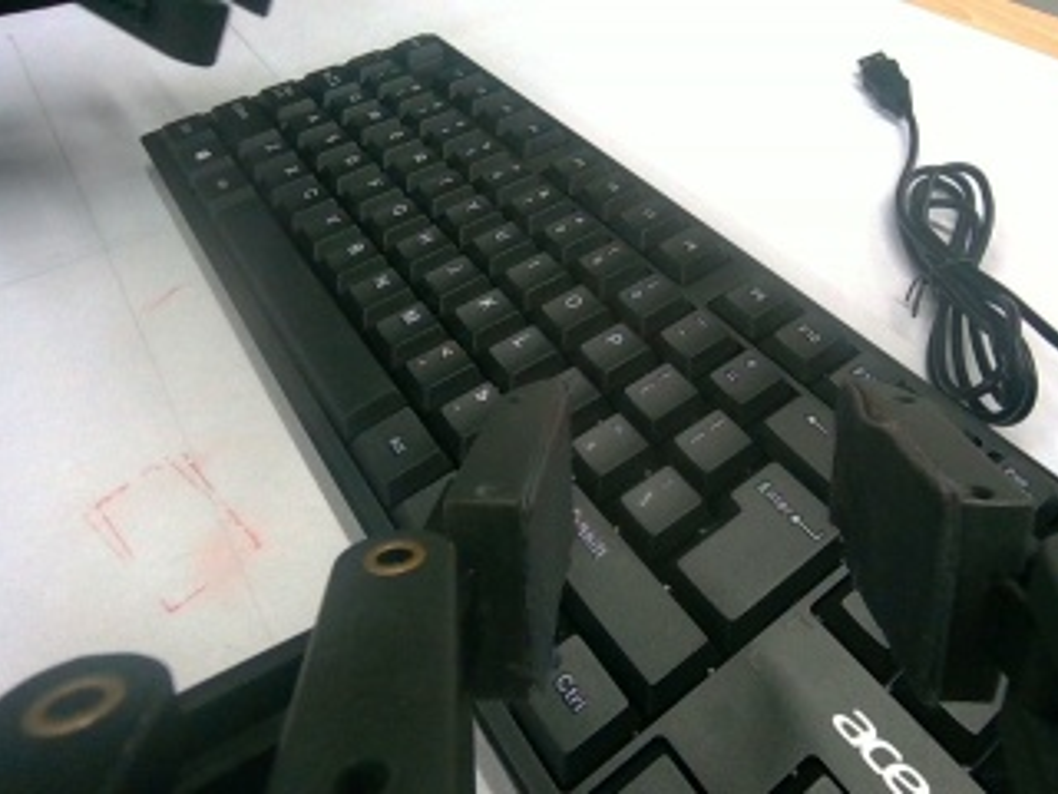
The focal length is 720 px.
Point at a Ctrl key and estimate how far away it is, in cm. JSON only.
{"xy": [576, 716], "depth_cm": 12.7}
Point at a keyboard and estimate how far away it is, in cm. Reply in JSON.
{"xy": [454, 263], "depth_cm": 20.8}
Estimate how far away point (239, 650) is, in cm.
15.6
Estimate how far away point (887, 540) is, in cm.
8.4
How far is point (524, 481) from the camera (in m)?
0.076
